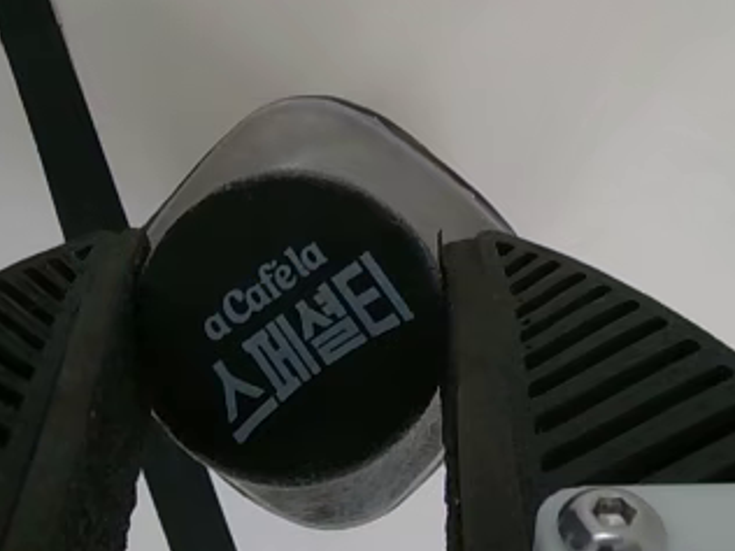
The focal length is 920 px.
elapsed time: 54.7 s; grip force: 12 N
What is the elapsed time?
54.7 s

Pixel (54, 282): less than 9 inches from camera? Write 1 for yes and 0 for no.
1

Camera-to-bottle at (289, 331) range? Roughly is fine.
That's 4 inches.

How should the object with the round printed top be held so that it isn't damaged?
Grip it evenly from both sides with gentle pressure and keep it upright.

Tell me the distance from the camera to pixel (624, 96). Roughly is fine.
Somewhere near 11 inches.

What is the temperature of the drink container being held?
The photo can't tell that.

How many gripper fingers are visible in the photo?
Two fingers.

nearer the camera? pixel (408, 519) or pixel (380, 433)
Pixel (380, 433) is closest.

